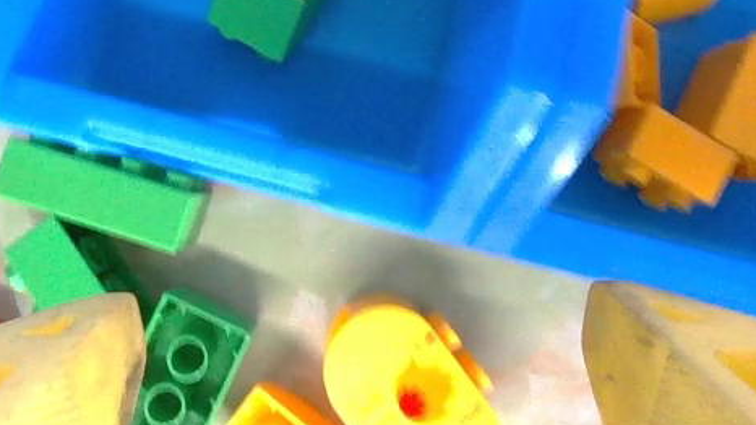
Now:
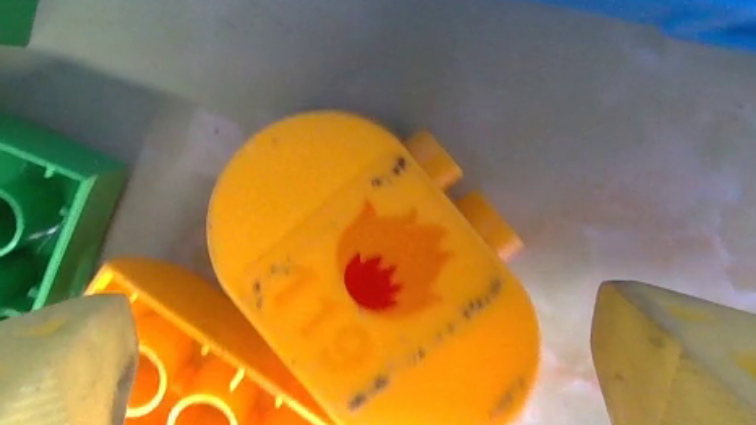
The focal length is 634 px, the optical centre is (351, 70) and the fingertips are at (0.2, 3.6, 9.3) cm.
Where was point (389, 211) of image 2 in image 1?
[424, 365]
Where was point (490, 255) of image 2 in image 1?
[476, 391]
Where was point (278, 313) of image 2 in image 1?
[362, 420]
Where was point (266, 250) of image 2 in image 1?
[358, 384]
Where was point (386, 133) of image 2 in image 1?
[424, 322]
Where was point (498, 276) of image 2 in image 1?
[480, 402]
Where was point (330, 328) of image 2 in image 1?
out of view
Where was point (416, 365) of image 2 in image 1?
out of view
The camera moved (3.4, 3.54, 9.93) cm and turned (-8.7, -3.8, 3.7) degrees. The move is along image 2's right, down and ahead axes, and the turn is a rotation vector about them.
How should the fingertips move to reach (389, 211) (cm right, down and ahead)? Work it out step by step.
In image 1: (424, 365)
Lens distortion: small
With the camera's turn undone = (424, 365) rotated by (8.7, 3.8, -3.7) degrees = (477, 251)
Disparity in x = 477 - 389 = 88 px
Pixels from centre = 477 - 351 = 126 px
Depth = (focal length × move right - pixels from centre × move ahead) / disparity = (634 × 3.4 - 126 × 9.93) / 88 = (2155.6 - 1251.18) / 88 = 904.42 / 88 = 10.3 cm
Right of the camera = (x - centre x) × depth / focal length = (389 - 351) × 10.3 / 634 = 0.6 cm
Down from the camera = (y - centre y) × depth / focal length = (211 - 70) × 10.3 / 634 = 2.3 cm
Offset = (right, down, depth) - fingertips = (0.6, 2.3, 10.3) - (0.2, 3.6, 9.3) = (0.4, -1.3, 1.0) cm
Between the fingers? maybe
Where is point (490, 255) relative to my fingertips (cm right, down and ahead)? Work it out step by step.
In image 1: (476, 391)
Lens distortion: small
With the camera's turn undone = (476, 391) rotated by (8.7, 3.8, -3.7) degrees = (528, 272)
Disparity in x = 528 - 490 = 38 px
Pixels from centre = 528 - 351 = 177 px
Depth = (focal length × move right - pixels from centre × move ahead) / disparity = (634 × 3.4 - 177 × 9.93) / 38 = (2155.6 - 1757.61) / 38 = 397.99 / 38 = 10.5 cm
Right of the camera = (x - centre x) × depth / focal length = (490 - 351) × 10.5 / 634 = 2.3 cm
Down from the camera = (y - centre y) × depth / focal length = (255 - 70) × 10.5 / 634 = 3.1 cm
Offset = (right, down, depth) - fingertips = (2.3, 3.1, 10.5) - (0.2, 3.6, 9.3) = (2.1, -0.5, 1.2) cm
Between the fingers? maybe
